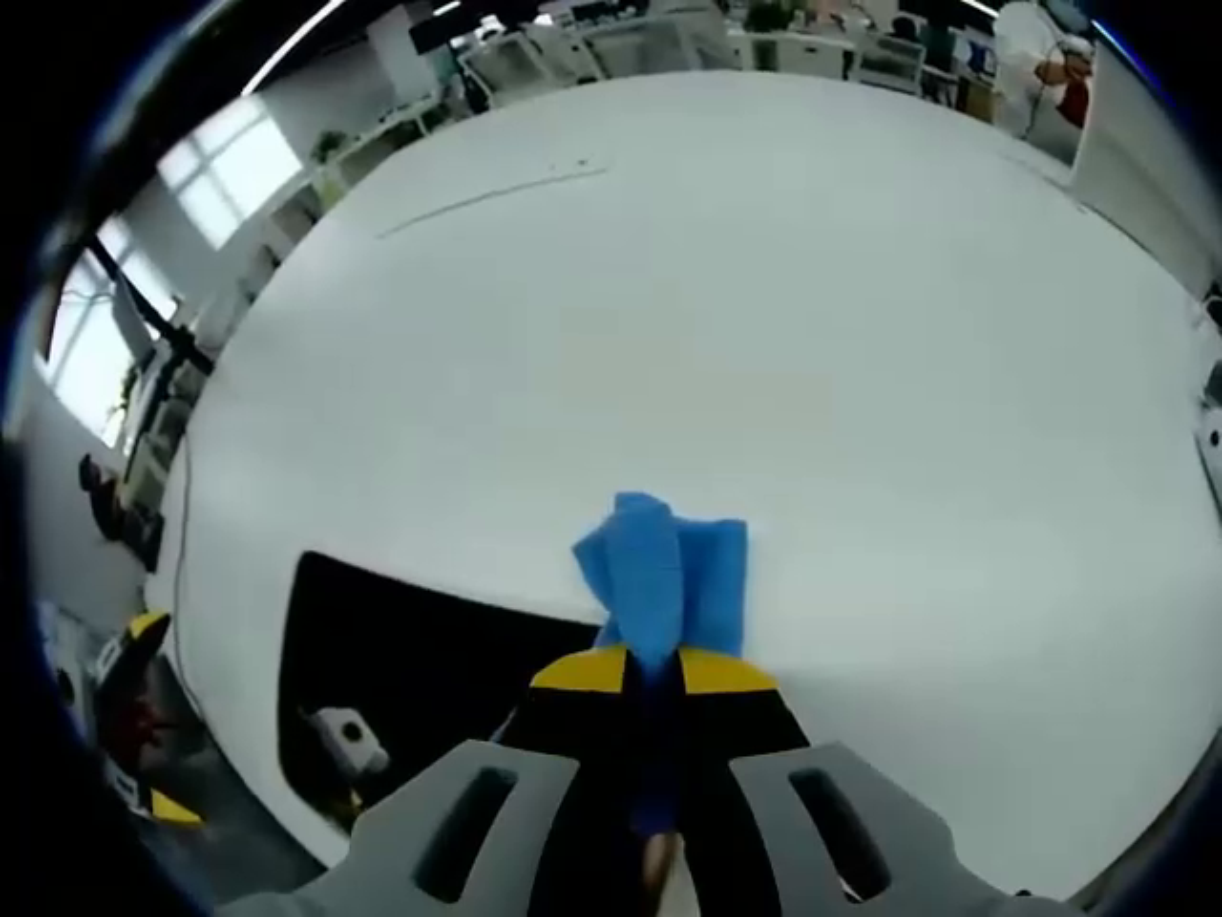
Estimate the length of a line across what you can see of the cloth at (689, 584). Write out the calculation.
Physical size ≈ 4.8 cm
Endpoints: (589, 584), (743, 584)
Size in the image = 743 − 589 = 154 px
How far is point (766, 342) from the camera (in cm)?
18.0
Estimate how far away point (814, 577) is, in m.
0.133
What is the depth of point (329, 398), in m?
0.237
